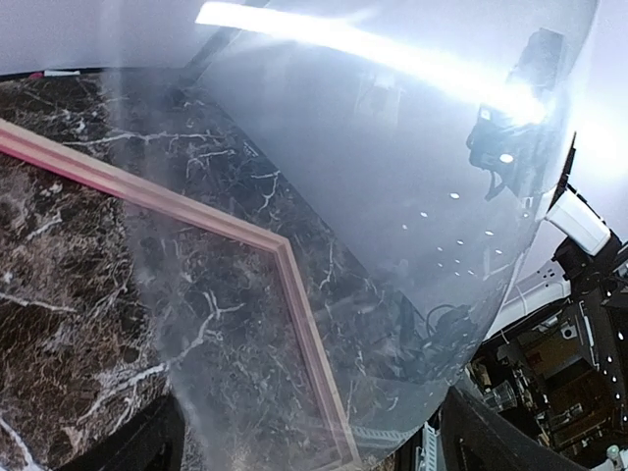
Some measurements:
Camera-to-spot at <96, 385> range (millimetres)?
199 mm

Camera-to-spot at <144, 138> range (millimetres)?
406 mm

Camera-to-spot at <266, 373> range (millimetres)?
339 mm

